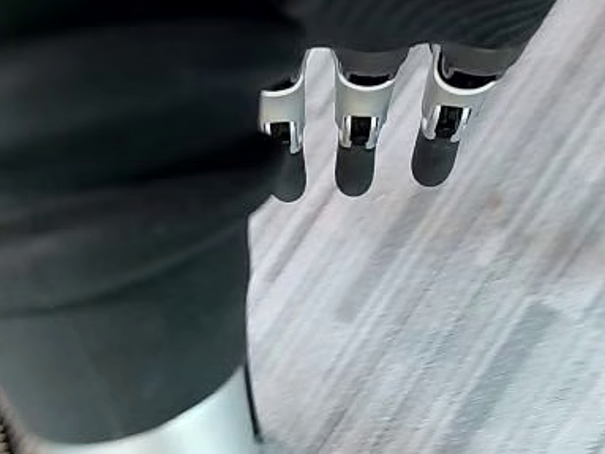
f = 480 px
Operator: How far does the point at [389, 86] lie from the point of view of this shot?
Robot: 15.0cm
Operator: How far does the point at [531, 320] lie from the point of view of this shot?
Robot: 51.1cm
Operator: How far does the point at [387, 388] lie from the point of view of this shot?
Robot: 54.9cm
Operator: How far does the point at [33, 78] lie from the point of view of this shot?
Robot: 4.5cm
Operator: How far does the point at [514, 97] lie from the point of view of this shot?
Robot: 56.2cm
